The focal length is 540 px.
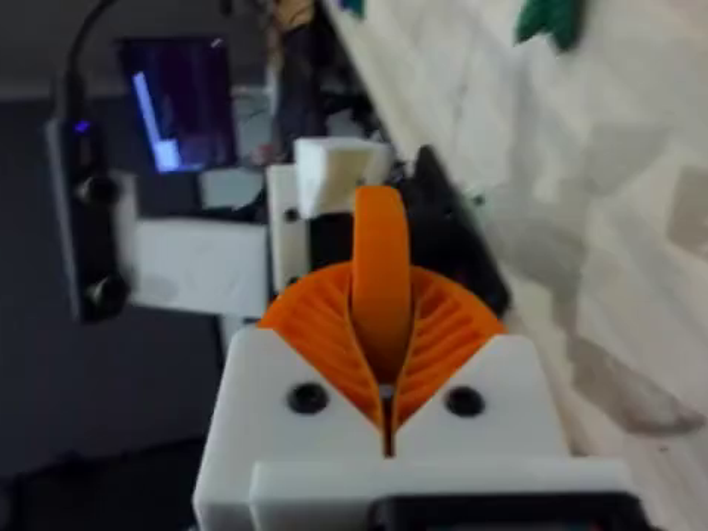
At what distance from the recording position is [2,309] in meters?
2.238

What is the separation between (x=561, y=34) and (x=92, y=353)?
7.800 ft

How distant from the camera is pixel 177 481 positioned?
157.1cm

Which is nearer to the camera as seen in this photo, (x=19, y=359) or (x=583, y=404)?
(x=583, y=404)

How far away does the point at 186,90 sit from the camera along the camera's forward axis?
2.041 meters

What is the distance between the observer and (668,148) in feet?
0.889

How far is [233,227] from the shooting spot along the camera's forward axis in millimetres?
324

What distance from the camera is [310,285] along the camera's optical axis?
18.2 centimetres

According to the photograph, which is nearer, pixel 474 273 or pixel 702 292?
pixel 702 292

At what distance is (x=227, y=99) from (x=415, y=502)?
2173mm

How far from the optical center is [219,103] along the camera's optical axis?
2116mm

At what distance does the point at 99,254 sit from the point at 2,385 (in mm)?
2346

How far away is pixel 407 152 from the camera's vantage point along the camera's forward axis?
619mm

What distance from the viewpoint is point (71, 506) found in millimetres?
1525

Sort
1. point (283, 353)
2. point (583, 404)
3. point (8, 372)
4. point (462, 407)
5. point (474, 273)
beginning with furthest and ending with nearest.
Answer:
point (8, 372) > point (474, 273) > point (583, 404) > point (283, 353) > point (462, 407)

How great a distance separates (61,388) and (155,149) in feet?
3.473

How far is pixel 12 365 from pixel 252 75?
160.4cm

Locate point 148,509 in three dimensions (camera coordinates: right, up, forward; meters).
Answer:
(-0.567, -0.675, 1.521)

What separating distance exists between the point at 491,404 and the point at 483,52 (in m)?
0.366

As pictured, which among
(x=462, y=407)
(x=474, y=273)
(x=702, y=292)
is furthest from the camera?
(x=474, y=273)

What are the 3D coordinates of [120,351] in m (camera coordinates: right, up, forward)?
(-0.970, -0.359, 2.285)

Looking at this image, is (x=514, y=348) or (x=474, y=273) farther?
(x=474, y=273)

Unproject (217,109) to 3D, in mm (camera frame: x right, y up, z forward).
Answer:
(-535, 614, 2134)
